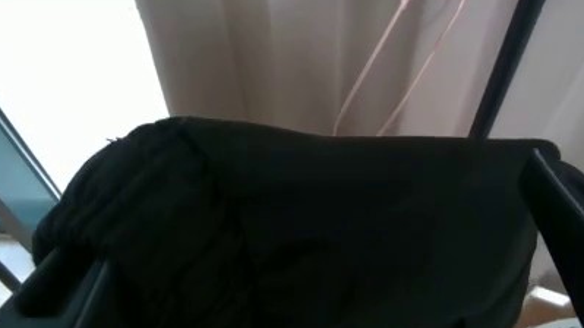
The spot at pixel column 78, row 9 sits 92 cm from the camera.
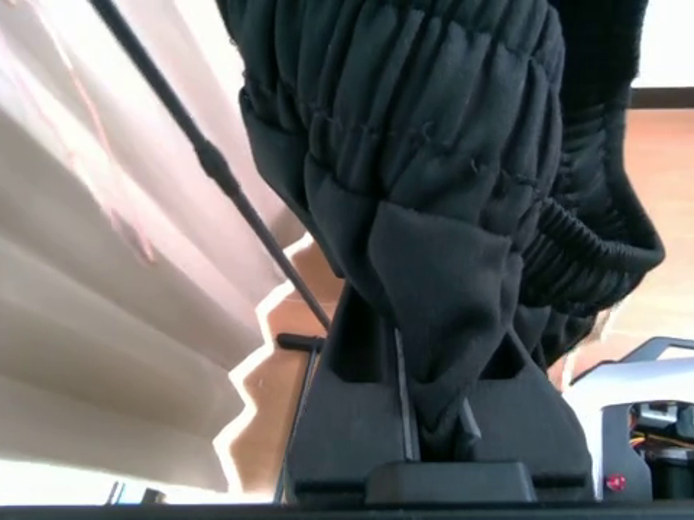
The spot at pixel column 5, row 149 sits 63 cm from the camera.
